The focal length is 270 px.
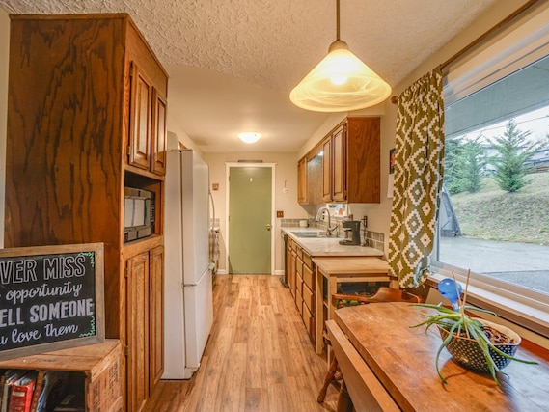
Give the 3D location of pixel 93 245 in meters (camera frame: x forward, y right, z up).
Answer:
(1.17, -0.80, -0.17)

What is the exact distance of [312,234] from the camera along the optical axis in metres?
3.95

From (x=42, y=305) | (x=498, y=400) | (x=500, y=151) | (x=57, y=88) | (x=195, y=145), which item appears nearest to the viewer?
(x=498, y=400)

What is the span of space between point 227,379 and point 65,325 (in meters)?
1.39

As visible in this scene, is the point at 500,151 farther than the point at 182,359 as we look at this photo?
No

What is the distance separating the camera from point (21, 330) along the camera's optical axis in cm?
101

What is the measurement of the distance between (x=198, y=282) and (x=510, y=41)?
2.32m

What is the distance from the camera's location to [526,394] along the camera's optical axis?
0.82m

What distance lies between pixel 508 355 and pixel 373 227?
185 cm

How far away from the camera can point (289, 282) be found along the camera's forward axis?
4.09 metres

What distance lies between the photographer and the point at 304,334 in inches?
113

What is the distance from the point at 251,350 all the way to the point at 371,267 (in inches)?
52.4

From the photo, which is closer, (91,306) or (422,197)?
(91,306)

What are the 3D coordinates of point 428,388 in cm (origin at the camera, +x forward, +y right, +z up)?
(82, 45, -53)

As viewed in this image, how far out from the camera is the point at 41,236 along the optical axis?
1.24 meters

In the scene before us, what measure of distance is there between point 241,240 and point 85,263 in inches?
158

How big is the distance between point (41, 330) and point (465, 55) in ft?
8.03

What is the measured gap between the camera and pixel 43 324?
105 cm

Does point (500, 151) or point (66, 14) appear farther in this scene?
point (500, 151)

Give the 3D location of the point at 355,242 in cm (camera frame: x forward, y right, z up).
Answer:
(288, 83, -38)

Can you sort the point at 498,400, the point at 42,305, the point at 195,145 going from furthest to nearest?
the point at 195,145, the point at 42,305, the point at 498,400

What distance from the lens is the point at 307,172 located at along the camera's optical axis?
4.42 meters

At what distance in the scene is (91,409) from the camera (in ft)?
3.23
